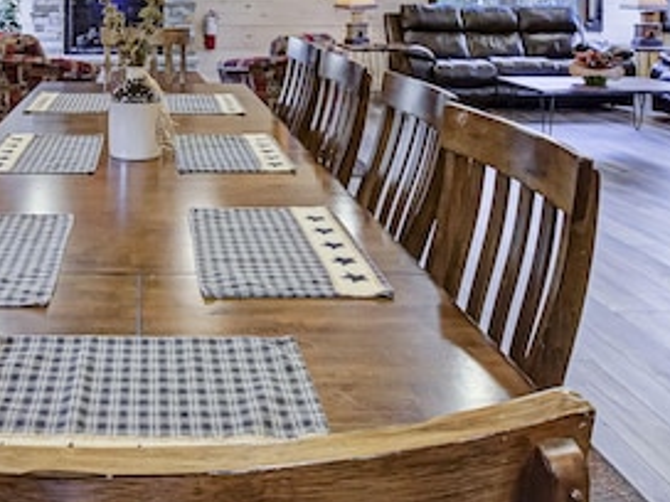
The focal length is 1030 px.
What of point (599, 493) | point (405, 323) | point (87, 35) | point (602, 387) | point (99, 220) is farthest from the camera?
point (87, 35)

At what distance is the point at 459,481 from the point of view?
0.57m

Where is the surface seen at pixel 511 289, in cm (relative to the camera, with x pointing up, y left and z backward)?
(-5, -24, -150)

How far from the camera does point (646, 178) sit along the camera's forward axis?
6.61 m

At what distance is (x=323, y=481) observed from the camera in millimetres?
530

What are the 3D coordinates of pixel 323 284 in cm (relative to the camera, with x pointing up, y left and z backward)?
(-5, 2, -147)

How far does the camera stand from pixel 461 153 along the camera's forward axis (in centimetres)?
167

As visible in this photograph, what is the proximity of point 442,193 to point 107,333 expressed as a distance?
71 centimetres

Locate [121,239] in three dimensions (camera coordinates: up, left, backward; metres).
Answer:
(0.02, 0.35, -1.67)

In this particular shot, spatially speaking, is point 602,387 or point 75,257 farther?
point 602,387

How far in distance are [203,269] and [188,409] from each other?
51cm

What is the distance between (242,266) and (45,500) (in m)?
1.04

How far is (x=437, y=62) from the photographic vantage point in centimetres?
953

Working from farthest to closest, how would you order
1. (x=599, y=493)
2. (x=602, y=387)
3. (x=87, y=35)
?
(x=87, y=35), (x=602, y=387), (x=599, y=493)

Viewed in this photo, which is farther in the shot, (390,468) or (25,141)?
(25,141)

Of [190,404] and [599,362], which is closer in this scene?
[190,404]

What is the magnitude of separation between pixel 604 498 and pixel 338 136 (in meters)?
1.93

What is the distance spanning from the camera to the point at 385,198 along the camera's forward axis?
2.30 metres

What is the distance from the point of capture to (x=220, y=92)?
12.5 ft

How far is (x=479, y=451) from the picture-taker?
0.57m

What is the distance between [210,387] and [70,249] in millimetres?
597

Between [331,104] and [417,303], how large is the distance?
1.70 metres

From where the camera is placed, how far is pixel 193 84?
417 centimetres
